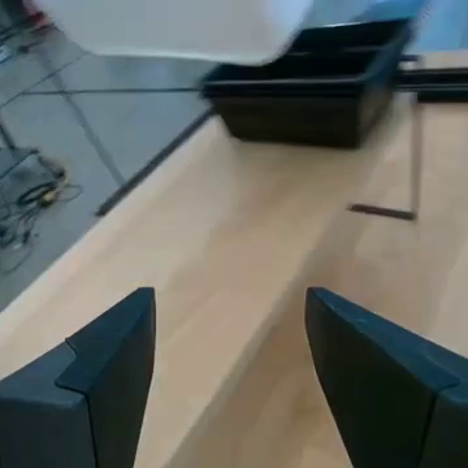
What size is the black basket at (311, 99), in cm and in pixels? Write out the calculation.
True size ≈ 15.8 cm
Edge pixels: (206, 97), (394, 82)
Apparent size = √((394 − 206)² + (97 − 82)²) = 189 px
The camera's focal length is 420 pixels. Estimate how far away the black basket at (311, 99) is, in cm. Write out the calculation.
Distance = focal length × true size ÷ apparent size = 420 × 15.8 ÷ 189 = 35.1 cm
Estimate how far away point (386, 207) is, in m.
0.499
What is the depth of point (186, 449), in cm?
20.8
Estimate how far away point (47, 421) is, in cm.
4.8
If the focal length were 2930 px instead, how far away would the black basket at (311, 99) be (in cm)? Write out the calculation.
Distance = focal length × true size ÷ apparent size = 2930 × 15.8 ÷ 189 = 244.9 cm
